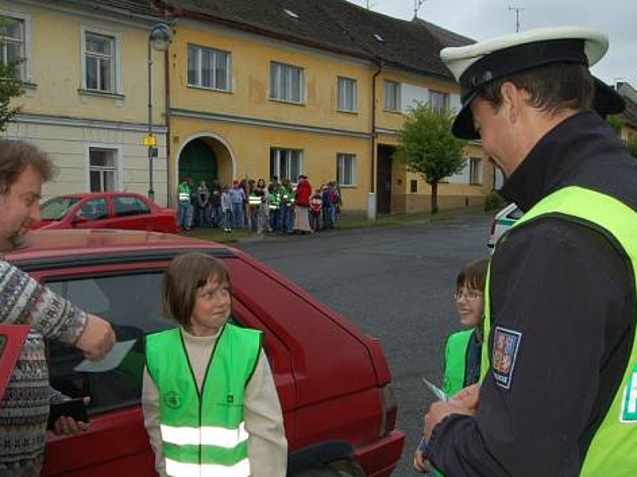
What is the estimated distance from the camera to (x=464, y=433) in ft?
4.41

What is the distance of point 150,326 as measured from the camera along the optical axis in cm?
262

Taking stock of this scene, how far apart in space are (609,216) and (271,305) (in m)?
1.61

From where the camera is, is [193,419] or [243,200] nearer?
[193,419]

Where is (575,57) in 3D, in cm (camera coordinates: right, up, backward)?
(52, 37, -147)

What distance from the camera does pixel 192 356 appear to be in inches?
91.1

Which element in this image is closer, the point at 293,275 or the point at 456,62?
the point at 456,62

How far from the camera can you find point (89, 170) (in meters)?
19.8

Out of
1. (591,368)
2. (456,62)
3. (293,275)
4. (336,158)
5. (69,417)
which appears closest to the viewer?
(591,368)

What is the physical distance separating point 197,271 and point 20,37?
710 inches

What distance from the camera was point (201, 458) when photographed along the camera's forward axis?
7.47 feet

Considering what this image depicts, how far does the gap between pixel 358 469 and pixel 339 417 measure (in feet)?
0.68

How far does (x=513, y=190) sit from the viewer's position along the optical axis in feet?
5.00

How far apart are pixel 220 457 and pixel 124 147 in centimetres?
1929

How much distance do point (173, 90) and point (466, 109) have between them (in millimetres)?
21119

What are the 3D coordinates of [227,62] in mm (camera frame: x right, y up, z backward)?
(-3006, 5807, -23638)

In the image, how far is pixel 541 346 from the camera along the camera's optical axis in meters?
1.22

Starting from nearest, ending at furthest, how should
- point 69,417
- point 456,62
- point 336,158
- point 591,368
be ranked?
point 591,368
point 456,62
point 69,417
point 336,158

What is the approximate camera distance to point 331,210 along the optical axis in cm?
2320

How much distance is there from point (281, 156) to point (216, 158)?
118 inches

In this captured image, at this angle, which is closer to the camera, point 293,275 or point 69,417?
point 69,417

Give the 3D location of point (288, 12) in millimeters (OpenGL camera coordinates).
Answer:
(-1181, 8759, -27866)

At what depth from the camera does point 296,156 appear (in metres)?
27.1
